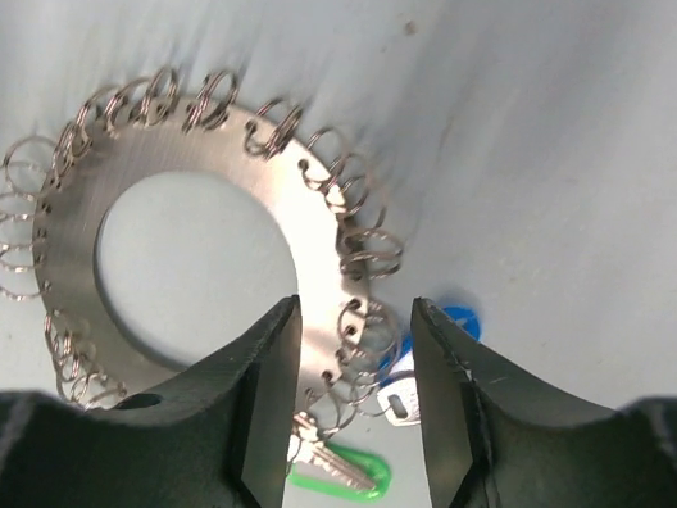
(1) Compare the depth of pixel 204,254 and pixel 476,394; which is closer to the camera?
A. pixel 476,394
B. pixel 204,254
Solution: A
(2) Between pixel 362,502 and pixel 118,158, which is further from where the shot was taken?
A. pixel 362,502
B. pixel 118,158
Solution: A
(3) does pixel 62,46 sit further than 10 cm away from the lens
A. Yes
B. No
Solution: A
(4) Estimate the true distance between pixel 362,502 and pixel 62,46.
A. 22.3 cm
B. 47.6 cm
C. 10.5 cm
Solution: A
(5) How far away does pixel 444,293 sit from the point where this was shot?
A. 19.0 cm
B. 28.5 cm
Solution: A
(6) Could you estimate how far pixel 253,231 is from the camera?
A. 32.6 cm
B. 19.6 cm
Solution: B
